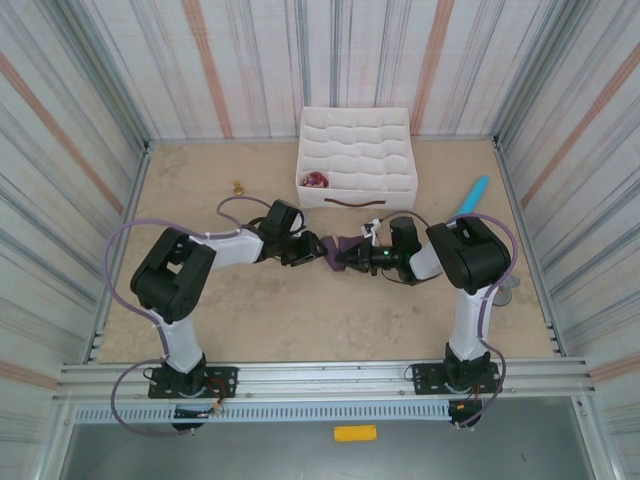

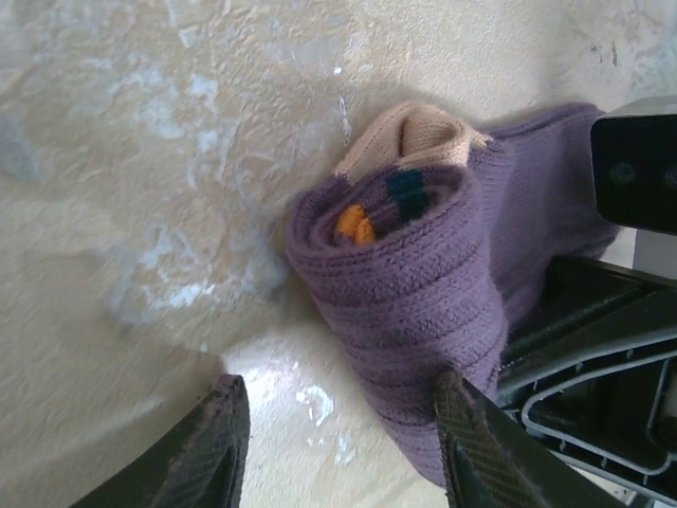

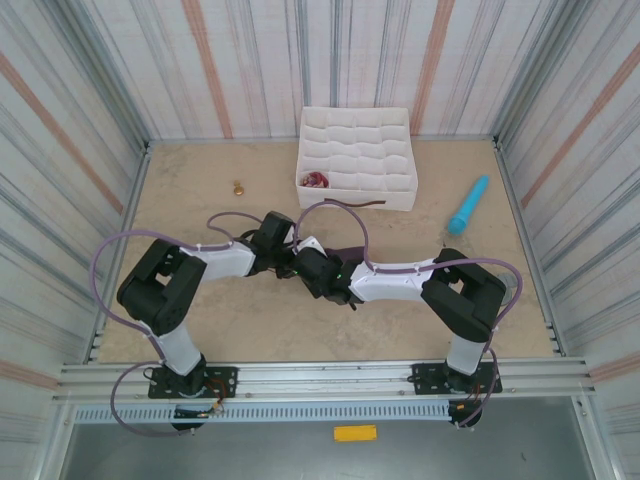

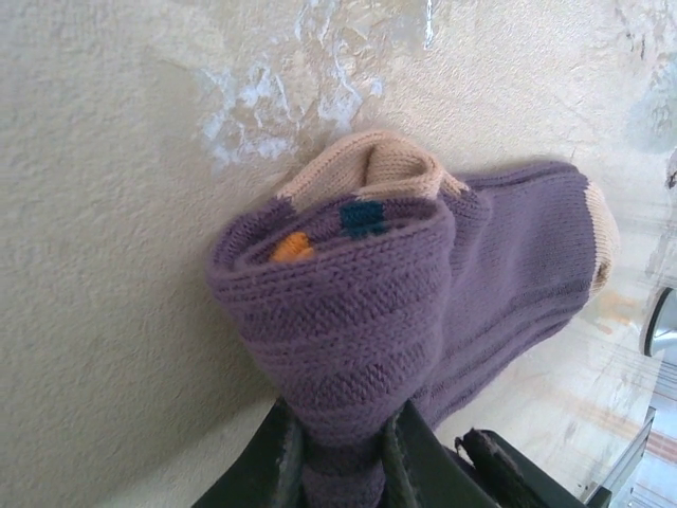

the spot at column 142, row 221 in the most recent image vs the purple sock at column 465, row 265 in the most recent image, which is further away purple sock at column 465, row 265 in the most recent image
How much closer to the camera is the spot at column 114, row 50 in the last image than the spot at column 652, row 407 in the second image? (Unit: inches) 2.6
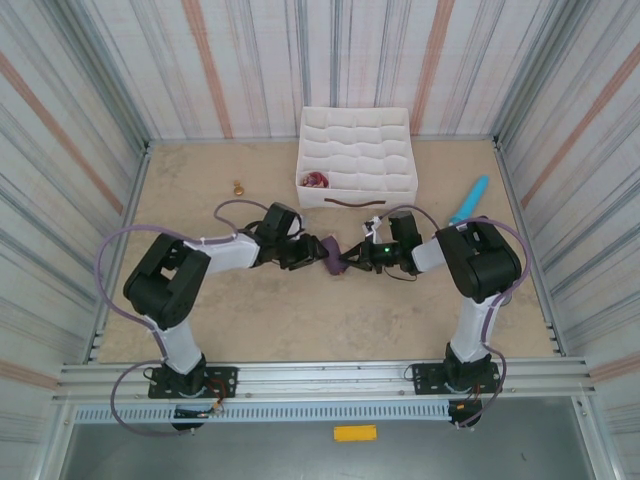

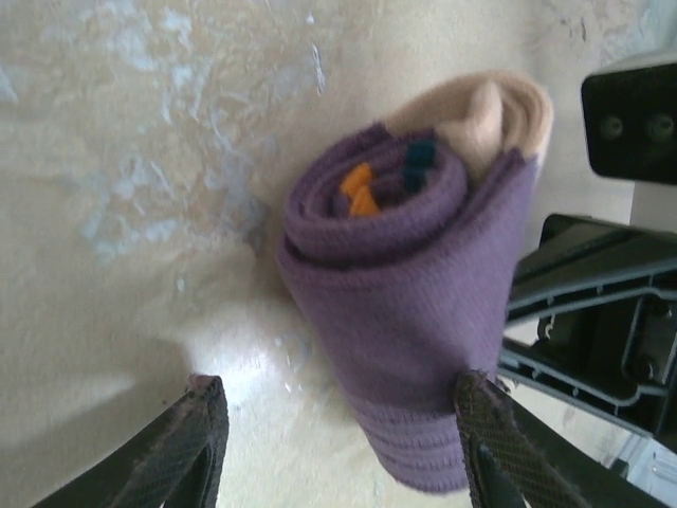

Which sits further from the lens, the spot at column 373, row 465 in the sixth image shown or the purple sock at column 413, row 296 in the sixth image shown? spot at column 373, row 465 in the sixth image shown
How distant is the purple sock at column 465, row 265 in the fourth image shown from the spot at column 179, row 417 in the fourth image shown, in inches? 3.6
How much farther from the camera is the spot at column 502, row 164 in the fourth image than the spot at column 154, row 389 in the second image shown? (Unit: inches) 2.5
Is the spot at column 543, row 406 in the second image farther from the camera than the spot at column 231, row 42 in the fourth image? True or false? True.
